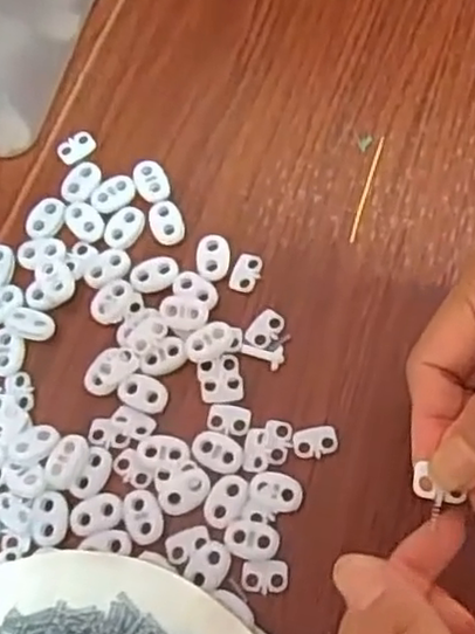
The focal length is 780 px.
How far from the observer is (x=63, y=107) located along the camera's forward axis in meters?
0.408

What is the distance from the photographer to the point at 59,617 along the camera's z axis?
0.307 meters

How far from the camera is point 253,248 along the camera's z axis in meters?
0.371

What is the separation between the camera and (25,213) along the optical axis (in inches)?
15.22

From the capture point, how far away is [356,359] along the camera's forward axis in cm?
34.9

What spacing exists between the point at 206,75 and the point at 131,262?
113 mm

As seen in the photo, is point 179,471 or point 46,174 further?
point 46,174

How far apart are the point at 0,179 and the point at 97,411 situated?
5.19 inches

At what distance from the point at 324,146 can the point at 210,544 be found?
0.198 m

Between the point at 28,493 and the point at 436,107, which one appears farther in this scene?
the point at 436,107

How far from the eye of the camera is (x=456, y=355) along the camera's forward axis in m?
0.269

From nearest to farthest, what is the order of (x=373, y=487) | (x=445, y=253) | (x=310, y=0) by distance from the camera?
(x=373, y=487) < (x=445, y=253) < (x=310, y=0)

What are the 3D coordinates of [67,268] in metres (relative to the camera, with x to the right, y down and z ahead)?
(-0.080, -0.023, 0.372)

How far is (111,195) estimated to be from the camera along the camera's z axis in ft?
1.257

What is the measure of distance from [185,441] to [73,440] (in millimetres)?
48

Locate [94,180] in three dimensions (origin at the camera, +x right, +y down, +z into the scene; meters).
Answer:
(-0.070, -0.067, 0.387)

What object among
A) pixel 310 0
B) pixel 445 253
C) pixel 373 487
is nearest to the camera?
pixel 373 487

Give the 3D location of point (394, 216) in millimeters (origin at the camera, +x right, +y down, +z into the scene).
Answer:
(76, -48, 371)

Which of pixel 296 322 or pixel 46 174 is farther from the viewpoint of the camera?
pixel 46 174

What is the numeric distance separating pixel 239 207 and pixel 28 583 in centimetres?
19.1

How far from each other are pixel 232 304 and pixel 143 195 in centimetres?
7.2

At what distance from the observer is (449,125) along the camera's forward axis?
38.5 cm

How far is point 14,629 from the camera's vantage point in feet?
1.014
